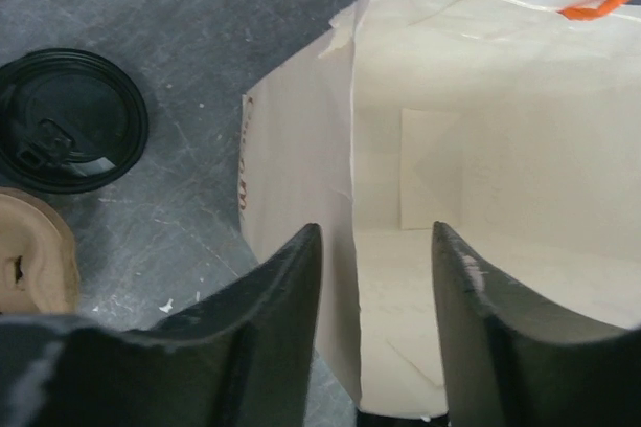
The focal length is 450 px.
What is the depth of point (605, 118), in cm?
26.2
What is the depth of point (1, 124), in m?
0.280
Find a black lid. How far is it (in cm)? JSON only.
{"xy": [62, 124], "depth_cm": 29.4}
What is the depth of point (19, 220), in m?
0.245
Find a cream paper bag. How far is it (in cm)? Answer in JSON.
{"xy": [597, 139], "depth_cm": 26.8}
